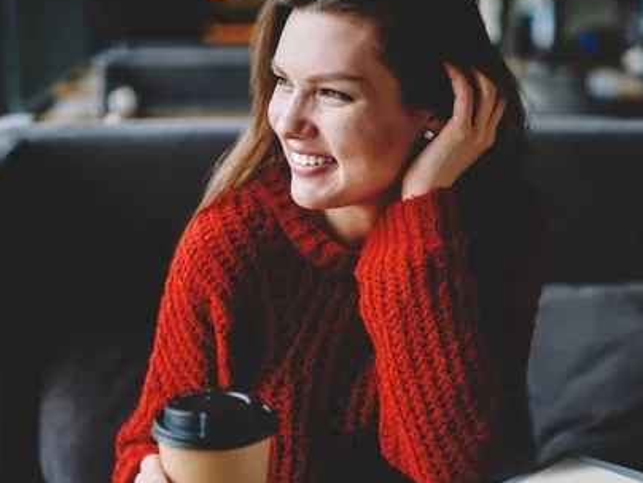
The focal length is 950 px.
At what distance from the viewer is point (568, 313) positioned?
77.0 inches

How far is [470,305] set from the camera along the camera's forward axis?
1.15 metres

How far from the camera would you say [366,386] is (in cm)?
126

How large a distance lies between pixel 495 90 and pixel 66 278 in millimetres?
959

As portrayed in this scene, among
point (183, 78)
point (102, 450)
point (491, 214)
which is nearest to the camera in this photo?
point (491, 214)

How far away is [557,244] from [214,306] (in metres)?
1.13

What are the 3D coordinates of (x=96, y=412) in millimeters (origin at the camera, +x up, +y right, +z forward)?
(-314, -414, 1761)

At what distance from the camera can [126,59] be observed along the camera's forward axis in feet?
16.8

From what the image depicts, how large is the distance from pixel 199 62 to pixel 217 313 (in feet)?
13.8

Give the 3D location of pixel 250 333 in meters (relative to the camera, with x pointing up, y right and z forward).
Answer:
(-0.12, -0.09, 1.22)

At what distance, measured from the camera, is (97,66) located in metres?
5.04

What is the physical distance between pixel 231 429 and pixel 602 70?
10814 millimetres

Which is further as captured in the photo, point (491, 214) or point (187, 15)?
point (187, 15)

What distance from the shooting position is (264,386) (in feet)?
3.99

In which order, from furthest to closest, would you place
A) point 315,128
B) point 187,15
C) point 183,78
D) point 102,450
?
point 187,15 → point 183,78 → point 102,450 → point 315,128

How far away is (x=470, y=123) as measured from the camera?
4.15 ft

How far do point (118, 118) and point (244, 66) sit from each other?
145cm

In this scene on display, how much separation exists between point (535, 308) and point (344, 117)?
1.34ft

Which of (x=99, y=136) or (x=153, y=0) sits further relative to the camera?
(x=153, y=0)

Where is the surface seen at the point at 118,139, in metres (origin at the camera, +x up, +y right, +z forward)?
(0.20, -0.39, 1.87)

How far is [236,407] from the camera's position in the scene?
72 centimetres

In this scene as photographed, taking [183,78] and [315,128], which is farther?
[183,78]

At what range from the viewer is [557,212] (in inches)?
81.0
